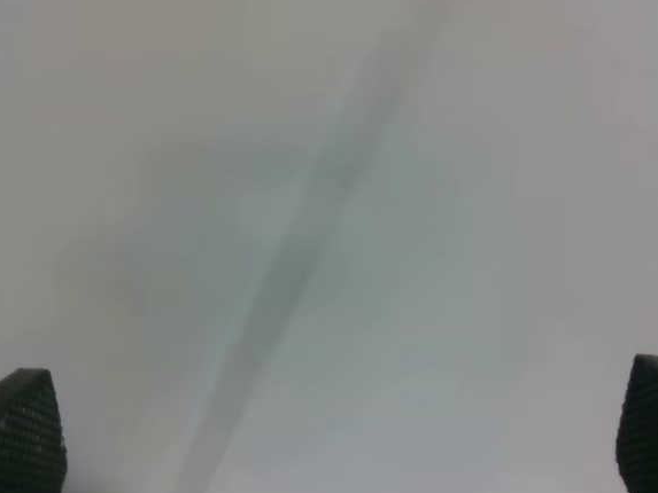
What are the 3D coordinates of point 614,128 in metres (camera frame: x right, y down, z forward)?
(0.113, -0.046, 0.277)

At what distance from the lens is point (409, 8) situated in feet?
0.879

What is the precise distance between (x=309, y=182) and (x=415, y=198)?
0.043 meters

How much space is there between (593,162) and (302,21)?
128mm

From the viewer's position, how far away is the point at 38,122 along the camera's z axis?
0.274 meters

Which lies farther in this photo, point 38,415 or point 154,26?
point 154,26

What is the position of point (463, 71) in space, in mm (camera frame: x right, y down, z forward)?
(52, -68, 272)

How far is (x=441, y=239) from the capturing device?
0.936 ft

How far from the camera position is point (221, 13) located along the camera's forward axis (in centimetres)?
26.7

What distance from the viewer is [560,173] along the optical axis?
0.921ft

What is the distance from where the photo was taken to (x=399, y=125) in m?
0.276

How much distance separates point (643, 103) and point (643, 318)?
3.48 inches

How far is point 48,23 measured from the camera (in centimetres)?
26.7

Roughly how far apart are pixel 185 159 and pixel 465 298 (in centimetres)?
12.9

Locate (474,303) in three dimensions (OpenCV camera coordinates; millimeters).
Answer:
(61, 24, 291)

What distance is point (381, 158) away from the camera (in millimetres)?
278

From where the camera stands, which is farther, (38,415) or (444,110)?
(444,110)

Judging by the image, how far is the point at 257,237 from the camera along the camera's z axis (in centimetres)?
28.4

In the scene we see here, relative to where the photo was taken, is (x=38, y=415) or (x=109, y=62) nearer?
(x=38, y=415)

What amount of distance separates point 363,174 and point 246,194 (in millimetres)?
48

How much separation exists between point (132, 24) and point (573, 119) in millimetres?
175
